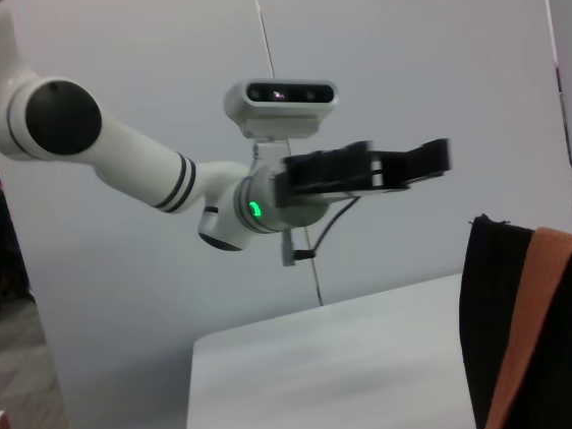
Input: Camera distance of point column 407, row 45?
Output: 884 mm.
Input: What distance is point column 423, row 64 from the camera at?
Output: 892 mm.
Input: What is the true 3D distance from point column 318, row 309 to point column 163, row 406?
Output: 268 mm.
Input: nearer the camera? point column 128, row 136 or point column 163, row 406
Output: Point column 128, row 136.
Input: What's the depth of point column 357, row 324 in this frame?
Output: 785 mm.
Input: 2000 mm — is point column 353, row 276 closer than that to the camera? (Y/N)
Output: Y.
Input: what depth is point column 318, row 309 at
Output: 882 mm.
